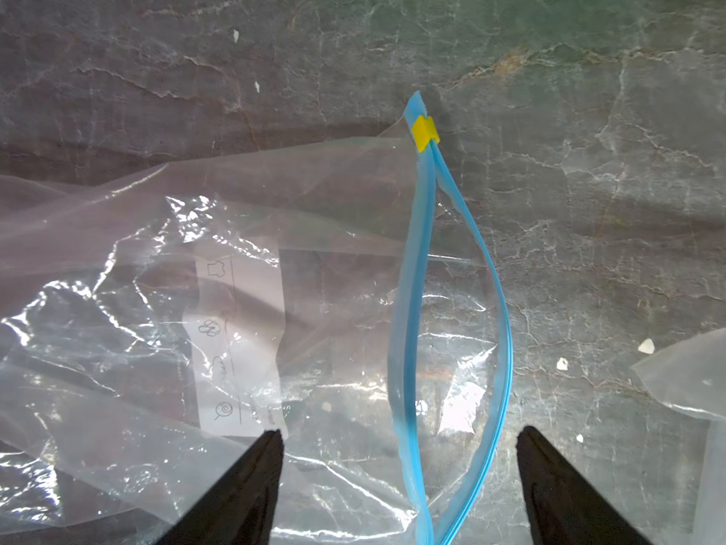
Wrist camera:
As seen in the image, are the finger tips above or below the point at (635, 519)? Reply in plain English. The finger tips appear above the point at (635, 519) in the image.
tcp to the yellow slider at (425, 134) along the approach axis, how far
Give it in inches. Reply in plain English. Only counting the approach direction, the yellow slider at (425, 134) is forward of the fingertip plane by 4.2 inches.
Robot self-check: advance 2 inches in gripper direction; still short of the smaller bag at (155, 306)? yes
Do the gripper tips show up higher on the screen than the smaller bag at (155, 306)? No.
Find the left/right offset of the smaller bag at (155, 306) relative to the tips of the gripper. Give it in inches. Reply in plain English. I need to move sideways to line up with the smaller bag at (155, 306), and the move is 5.8 inches left.
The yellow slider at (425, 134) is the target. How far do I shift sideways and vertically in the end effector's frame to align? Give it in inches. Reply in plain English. In the tool frame, pointing the fingers straight at the yellow slider at (425, 134) calls for a shift of 0.5 inches right and 3.0 inches up.
